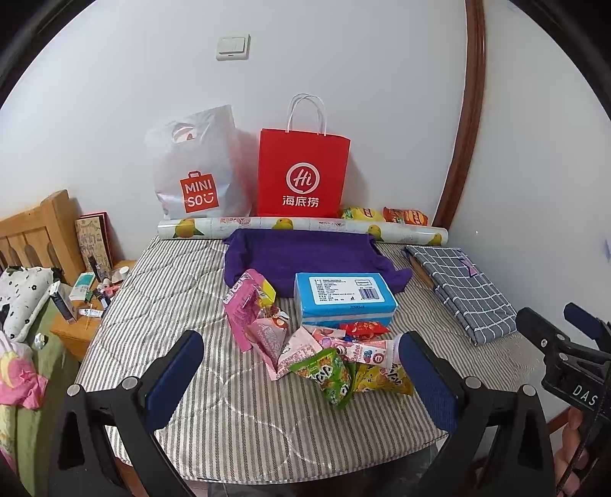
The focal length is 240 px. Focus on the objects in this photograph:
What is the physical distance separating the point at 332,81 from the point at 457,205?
628 millimetres

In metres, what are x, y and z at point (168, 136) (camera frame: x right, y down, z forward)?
(-0.305, -0.297, 0.416)

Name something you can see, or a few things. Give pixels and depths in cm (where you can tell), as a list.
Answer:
- cluttered nightstand [84,306]
- blue box [344,296]: 35.1 cm
- white Miniso bag [195,172]: 48.7 cm
- green packet [328,375]: 25.2 cm
- red paper bag [302,172]: 55.8 cm
- fruit-print roll [298,226]: 57.9 cm

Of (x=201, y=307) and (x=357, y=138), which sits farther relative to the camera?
(x=357, y=138)

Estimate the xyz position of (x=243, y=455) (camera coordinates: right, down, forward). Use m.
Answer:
(-0.064, 0.210, 0.192)

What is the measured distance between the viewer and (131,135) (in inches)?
19.21

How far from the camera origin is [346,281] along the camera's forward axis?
1.261ft

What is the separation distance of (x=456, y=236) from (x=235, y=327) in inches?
33.10

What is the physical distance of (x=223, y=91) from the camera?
1.581 ft

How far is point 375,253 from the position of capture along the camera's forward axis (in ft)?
1.772

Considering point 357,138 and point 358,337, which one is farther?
point 357,138

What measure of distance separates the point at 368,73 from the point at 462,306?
66.1 centimetres

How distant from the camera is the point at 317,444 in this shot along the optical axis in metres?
0.213

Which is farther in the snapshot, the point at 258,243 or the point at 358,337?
the point at 258,243

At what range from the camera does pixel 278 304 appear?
1.342ft

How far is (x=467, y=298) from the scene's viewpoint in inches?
16.93

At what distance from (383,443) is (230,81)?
81.0 cm

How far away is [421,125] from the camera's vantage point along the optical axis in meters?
0.600
